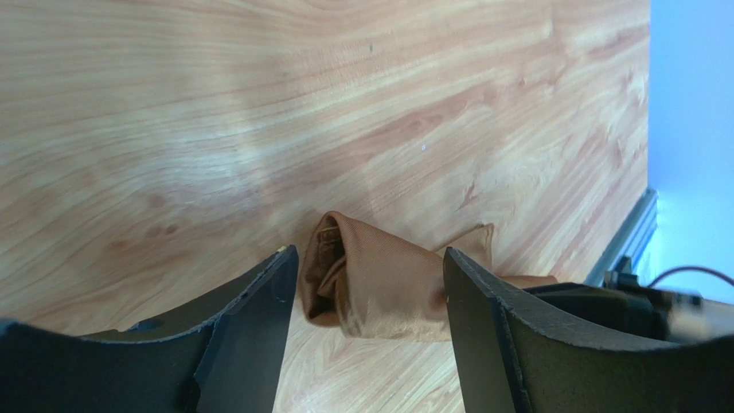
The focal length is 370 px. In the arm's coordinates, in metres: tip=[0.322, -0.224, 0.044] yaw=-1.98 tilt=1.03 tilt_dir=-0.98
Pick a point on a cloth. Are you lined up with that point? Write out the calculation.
Cloth: pixel (370, 277)
Going straight down, the gripper lands at: (323, 246)
Error right in the picture ≈ 0.013 m
Error up in the picture ≈ -0.013 m
Picture right, in the arm's axes = (cos(yaw), sin(yaw)) = (cos(-1.98), sin(-1.98)) = (-0.398, -0.917)
Picture up, in the arm's axes = (-sin(yaw), cos(yaw)) = (0.917, -0.398)
Move = error right × picture right + error up × picture up = 0.013 × (-0.398, -0.917) + (-0.013) × (0.917, -0.398) = (-0.017, -0.007) m
Target = tip + move = (0.322, -0.224) + (-0.017, -0.007) = (0.305, -0.231) m
Distance to move = √((-0.017)² + (-0.007)²) = 0.018 m
Lined up (within 0.02 m)? 0.018 < 0.02, so yes
